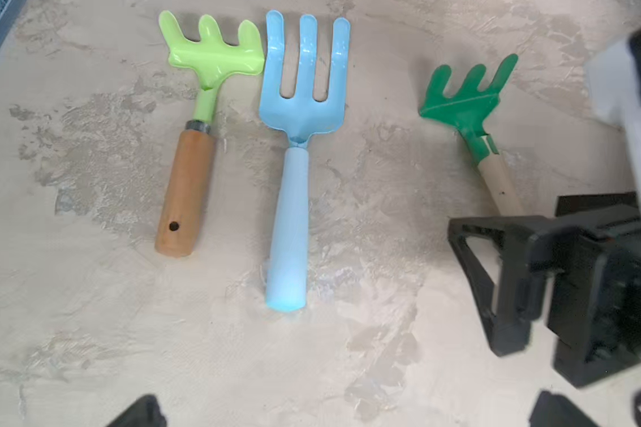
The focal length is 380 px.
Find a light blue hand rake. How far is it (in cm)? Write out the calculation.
Pixel: (305, 117)
Endpoints: (287, 311), (309, 15)
Size in the image = √((309 − 287)² + (311 − 15)²) = 297 px
Real size ≈ 20.9 cm
Depth = focal length × real size ÷ size in the image = 380 × 20.9 ÷ 297 = 26.7 cm
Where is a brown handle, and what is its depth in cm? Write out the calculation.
Pixel: (184, 199)
Endpoints: (172, 256), (201, 131)
Size in the image = √((201 − 172)² + (256 − 131)²) = 128 px
Real size ≈ 8.2 cm
Depth = focal length × real size ÷ size in the image = 380 × 8.2 ÷ 128 = 24.3 cm
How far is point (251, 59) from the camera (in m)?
0.295
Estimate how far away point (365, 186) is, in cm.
28.5
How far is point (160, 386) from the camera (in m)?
0.231
